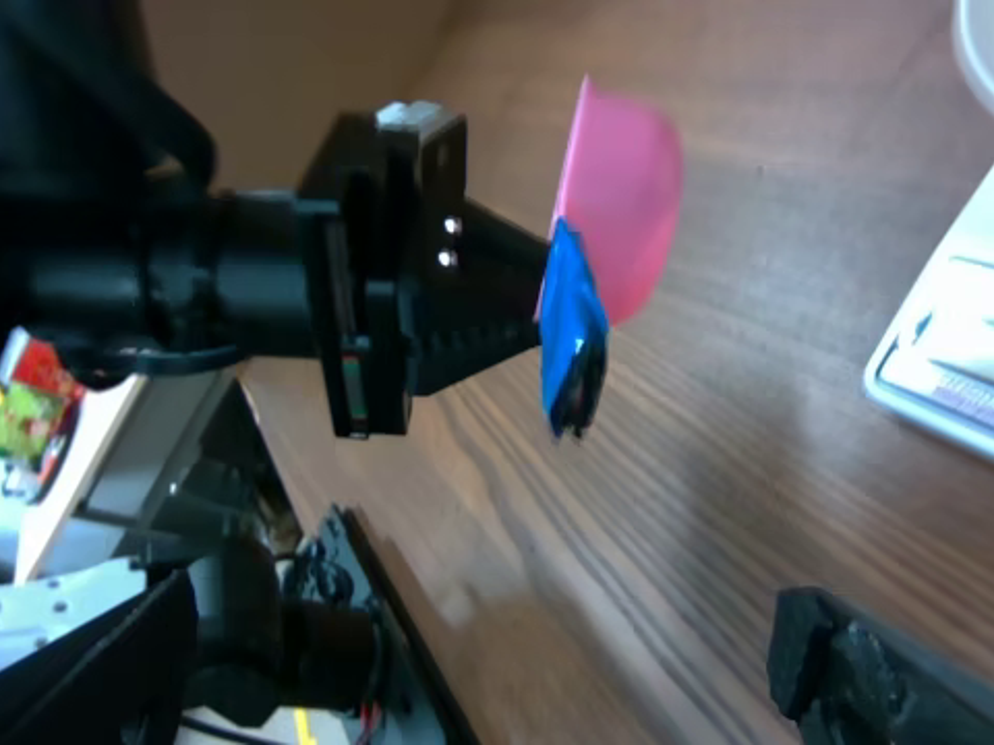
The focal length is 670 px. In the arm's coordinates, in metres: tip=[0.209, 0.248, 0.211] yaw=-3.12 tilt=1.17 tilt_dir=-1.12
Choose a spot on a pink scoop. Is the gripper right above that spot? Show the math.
Pink scoop: at (622, 174)
Going straight down, the gripper lands at: (946, 721)
Offset right in the image ~ 0.004 m
Offset up in the image ~ 0.125 m
Image right, in the arm's axes = (cos(yaw), sin(yaw)) = (cos(-3.12), sin(-3.12)) = (-1.000, -0.022)
Image up, in the arm's axes = (-sin(yaw), cos(yaw)) = (0.022, -1.000)
Move = offset right * image right + offset up * image up = 0.004 * (-1.000, -0.022) + 0.125 * (0.022, -1.000) = (-0.001, -0.125) m
Goal = tip + move = (0.209, 0.248) + (-0.001, -0.125) = (0.208, 0.123) m
Length of the move = sqrt((-0.001)**2 + (-0.125)**2) = 0.125 m
Lined up (within 0.02 m)? 0.125 >= 0.02, so no
